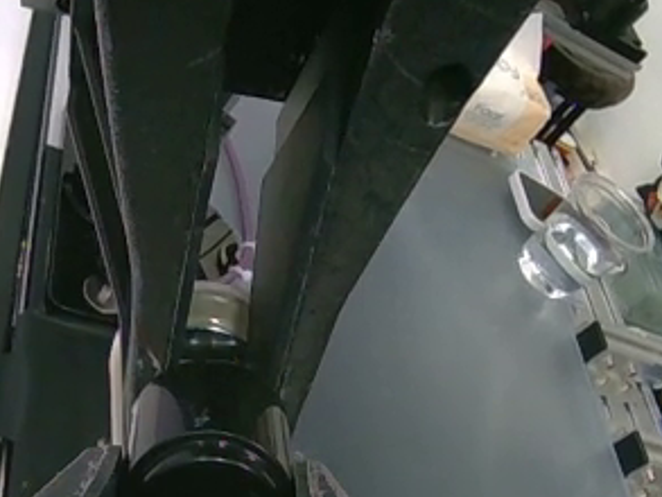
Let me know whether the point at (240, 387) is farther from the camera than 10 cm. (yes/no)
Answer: yes
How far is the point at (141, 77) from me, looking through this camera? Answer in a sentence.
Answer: In this image, the depth of the point at (141, 77) is roughly 12 cm.
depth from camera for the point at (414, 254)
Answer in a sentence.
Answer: From the lens, the point at (414, 254) is about 78 cm away.
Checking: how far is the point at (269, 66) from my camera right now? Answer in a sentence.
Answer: The camera's distance to the point at (269, 66) comes out to 14 cm.
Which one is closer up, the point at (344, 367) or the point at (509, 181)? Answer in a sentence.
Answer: Of the point at (344, 367) and the point at (509, 181), the lower depth value goes to the point at (344, 367).
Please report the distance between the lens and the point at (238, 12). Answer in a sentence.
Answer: From the look of it, the point at (238, 12) is 13 cm from the camera.
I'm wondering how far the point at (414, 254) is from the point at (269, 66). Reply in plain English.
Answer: Straight-line distance, the point at (269, 66) to the point at (414, 254): 65 cm.
